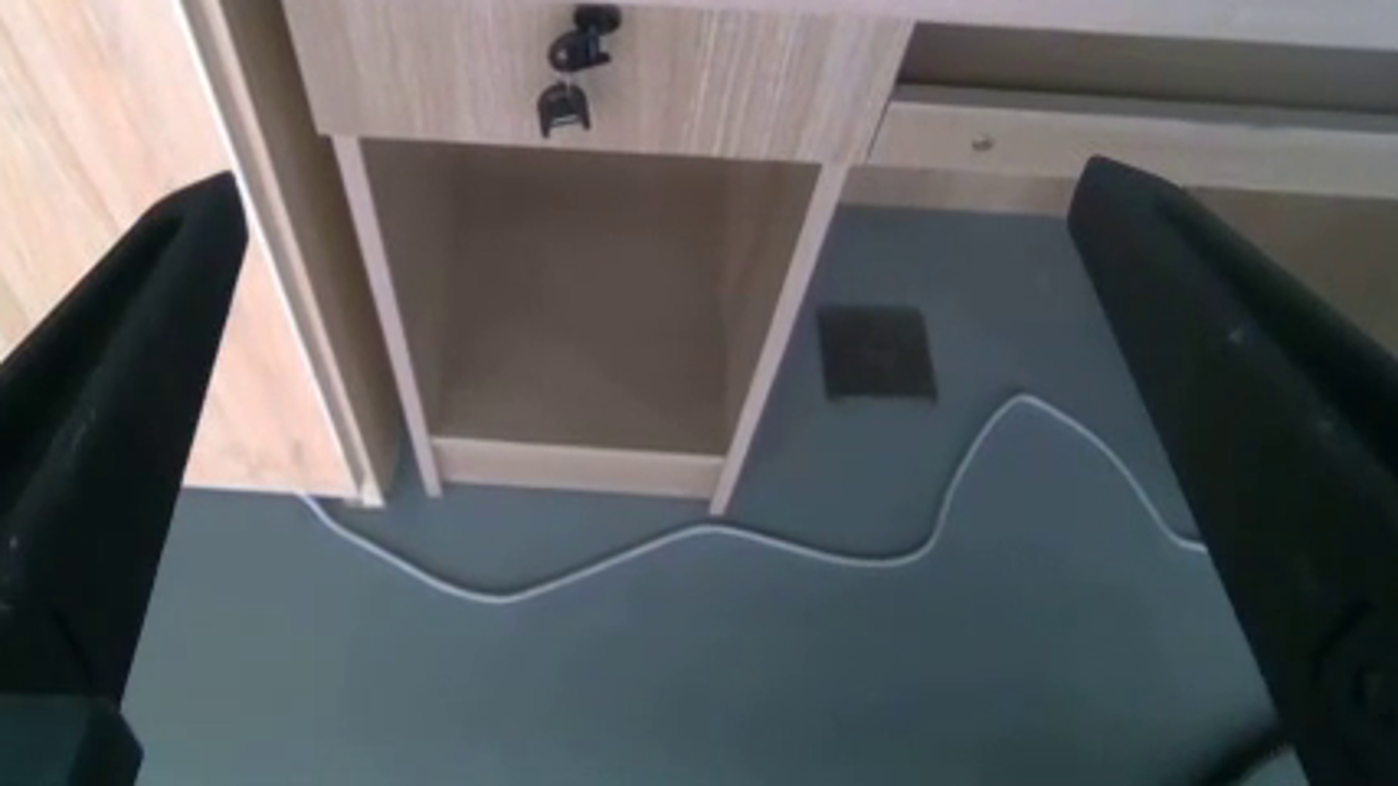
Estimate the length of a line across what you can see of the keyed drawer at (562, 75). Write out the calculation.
Physical span ≈ 27.1 cm
Edges: (302, 62), (884, 92)
Span in the image = √((884 - 302)² + (92 - 62)²) = 583 px
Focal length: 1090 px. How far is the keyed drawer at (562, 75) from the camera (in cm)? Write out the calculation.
Depth = focal length · physical span / span in the image = 1090 · 27.1 / 583 = 50.7 cm
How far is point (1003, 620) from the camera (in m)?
0.963
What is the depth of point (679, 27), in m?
0.471
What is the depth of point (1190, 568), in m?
0.997
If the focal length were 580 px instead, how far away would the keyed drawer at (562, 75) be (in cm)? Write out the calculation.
Depth = focal length · physical span / span in the image = 580 · 27.1 / 583 = 27.0 cm
